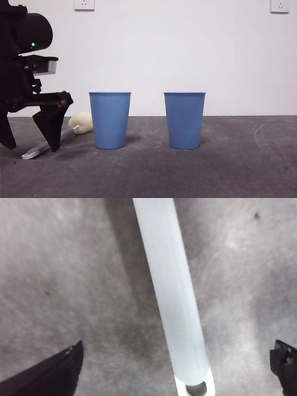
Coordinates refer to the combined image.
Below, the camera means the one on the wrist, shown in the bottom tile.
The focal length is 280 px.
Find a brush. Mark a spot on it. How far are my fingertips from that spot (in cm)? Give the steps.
Where the fingertips would meet: pixel (178, 351), depth ~ 13.3 cm
Brush: pixel (165, 269), depth ~ 13.2 cm
Forward = object depth - fingertip depth = 13.2 - 13.3 = -0.1 cm
Right of the fingertips ~ -0.6 cm
Down from the fingertips ~ -3.9 cm
Distance = sqrt(forward**2 + right**2 + down**2) = sqrt((-0.1)**2 + (-0.6)**2 + (-3.9)**2) = 3.9 cm
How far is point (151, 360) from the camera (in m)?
0.15
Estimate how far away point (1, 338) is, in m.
0.14
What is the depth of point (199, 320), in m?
0.14
